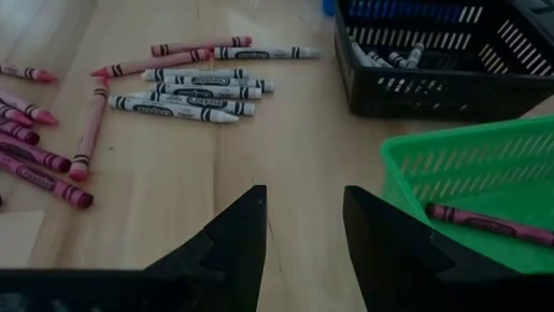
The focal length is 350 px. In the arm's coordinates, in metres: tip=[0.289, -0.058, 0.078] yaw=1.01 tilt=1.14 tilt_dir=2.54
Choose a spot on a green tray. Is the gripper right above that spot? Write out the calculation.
Green tray: at (533, 161)
Spot straight below the gripper: (285, 306)
Error right in the image ~ 0.149 m
Error up in the image ~ 0.076 m
Image right, in the arm's axes = (cos(yaw), sin(yaw)) = (cos(1.01), sin(1.01)) = (0.532, 0.847)
Image up, in the arm's axes = (-sin(yaw), cos(yaw)) = (-0.847, 0.532)
Move = error right * image right + error up * image up = 0.149 * (0.532, 0.847) + 0.076 * (-0.847, 0.532) = (0.015, 0.167) m
New position = tip + move = (0.289, -0.058) + (0.015, 0.167) = (0.304, 0.109) m
Distance to move = sqrt(0.015**2 + 0.167**2) = 0.168 m
Lined up (within 0.02 m)? 0.168 >= 0.02, so no
